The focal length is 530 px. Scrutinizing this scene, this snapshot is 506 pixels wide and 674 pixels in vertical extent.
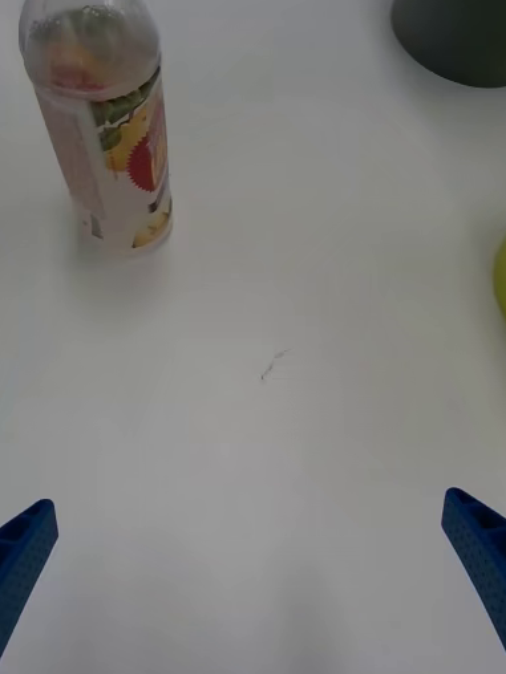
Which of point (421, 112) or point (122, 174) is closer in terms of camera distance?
point (122, 174)

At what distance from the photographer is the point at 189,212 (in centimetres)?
40.0

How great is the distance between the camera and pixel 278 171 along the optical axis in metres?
0.425

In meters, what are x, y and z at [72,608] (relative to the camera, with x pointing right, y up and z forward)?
(-0.101, -0.152, 0.282)

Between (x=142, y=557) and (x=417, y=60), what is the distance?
0.479 metres

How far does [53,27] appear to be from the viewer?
0.233 metres

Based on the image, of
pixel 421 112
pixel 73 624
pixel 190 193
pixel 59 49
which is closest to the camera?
pixel 59 49

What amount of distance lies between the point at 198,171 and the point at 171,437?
21.3cm

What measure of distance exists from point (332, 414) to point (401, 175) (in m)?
0.216

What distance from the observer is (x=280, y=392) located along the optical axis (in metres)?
0.350

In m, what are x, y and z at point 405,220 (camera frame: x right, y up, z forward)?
(0.120, 0.091, 0.417)

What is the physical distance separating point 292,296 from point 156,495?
0.167 m

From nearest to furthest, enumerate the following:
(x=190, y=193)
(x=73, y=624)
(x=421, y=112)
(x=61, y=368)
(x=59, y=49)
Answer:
(x=59, y=49)
(x=73, y=624)
(x=61, y=368)
(x=190, y=193)
(x=421, y=112)

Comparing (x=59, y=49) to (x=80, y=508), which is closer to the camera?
(x=59, y=49)

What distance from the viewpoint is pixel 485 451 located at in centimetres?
34.7

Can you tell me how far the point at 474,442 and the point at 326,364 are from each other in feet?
0.370

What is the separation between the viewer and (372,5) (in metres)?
0.513

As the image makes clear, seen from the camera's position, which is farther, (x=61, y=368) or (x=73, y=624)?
(x=61, y=368)

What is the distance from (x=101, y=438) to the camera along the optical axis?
0.323 m

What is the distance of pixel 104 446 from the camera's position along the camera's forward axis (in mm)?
322

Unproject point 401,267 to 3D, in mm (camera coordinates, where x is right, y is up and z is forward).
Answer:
(113, 53, 400)

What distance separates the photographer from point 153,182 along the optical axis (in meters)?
0.327

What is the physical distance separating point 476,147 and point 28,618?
484 millimetres
